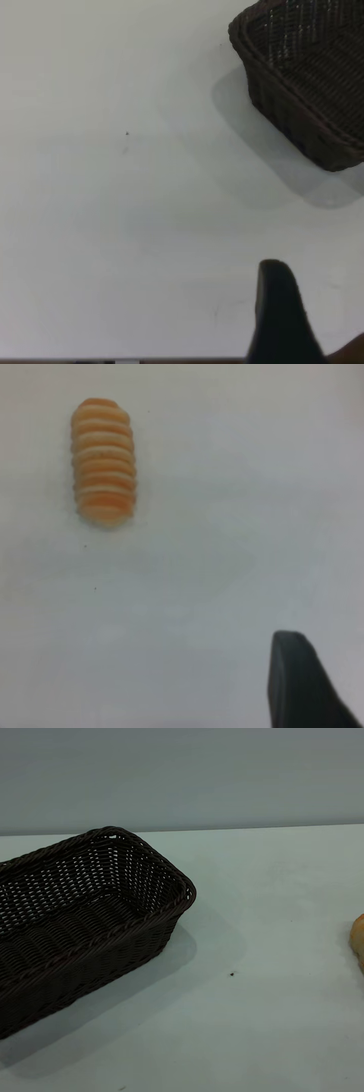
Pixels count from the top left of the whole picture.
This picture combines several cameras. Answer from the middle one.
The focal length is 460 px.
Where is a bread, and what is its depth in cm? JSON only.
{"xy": [104, 463], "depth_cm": 44.7}
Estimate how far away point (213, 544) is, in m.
0.462
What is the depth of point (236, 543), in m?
0.464
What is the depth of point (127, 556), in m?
0.451
